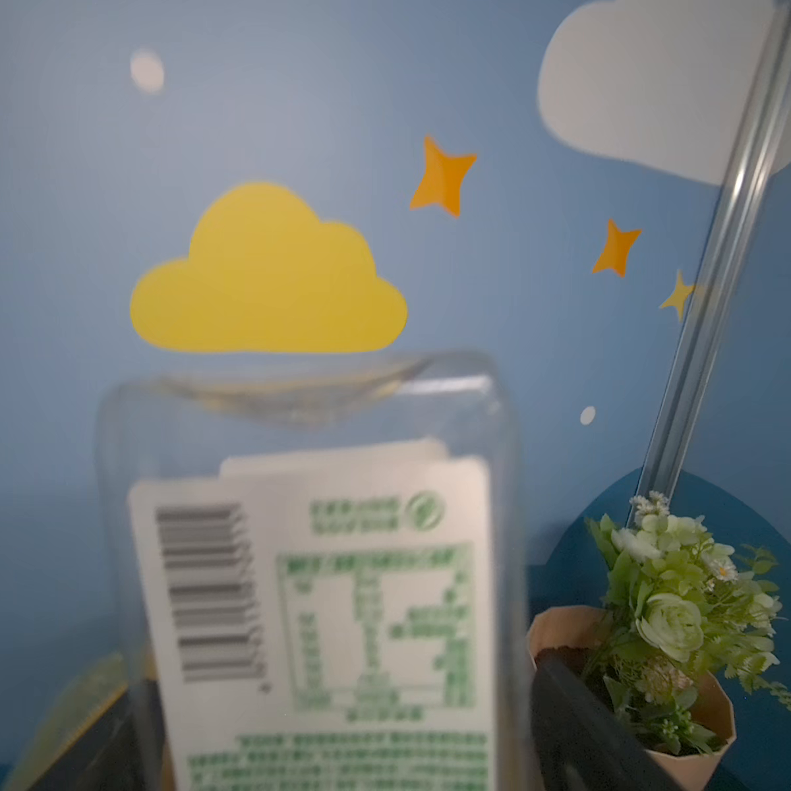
Operator: distance gripper fingertips→the barcode label located at <313, 582> in cm?
Robot: 4 cm away.
